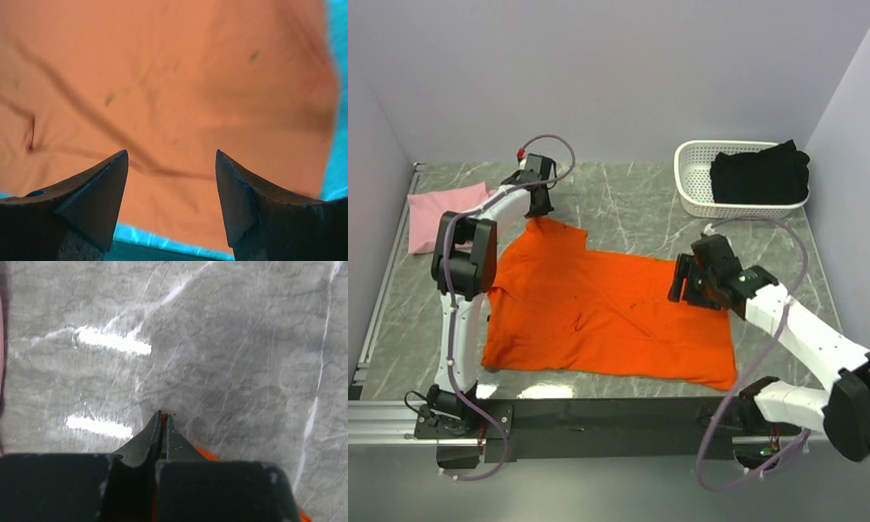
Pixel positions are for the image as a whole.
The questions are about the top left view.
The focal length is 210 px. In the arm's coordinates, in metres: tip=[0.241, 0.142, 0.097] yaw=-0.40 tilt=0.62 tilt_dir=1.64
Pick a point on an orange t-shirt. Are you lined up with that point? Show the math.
Orange t-shirt: at (163, 81)
Spot straight below the gripper: (199, 121)
Gap right in the image ≈ -0.040 m
Gap up in the image ≈ 0.040 m
Image right, in the arm's axes = (cos(yaw), sin(yaw)) = (cos(-0.40), sin(-0.40)) = (0.921, -0.389)
Image up, in the arm's axes = (-sin(yaw), cos(yaw)) = (0.389, 0.921)
Move = gap right · image right + gap up · image up = -0.040 · (0.921, -0.389) + 0.040 · (0.389, 0.921) = (-0.021, 0.052) m
New position = tip + move = (0.241, 0.142) + (-0.021, 0.052) = (0.220, 0.194) m
Distance to move = √((-0.021)² + 0.052²) = 0.056 m
Lined up (within 0.02 m)? 0.056 ≥ 0.02, so no
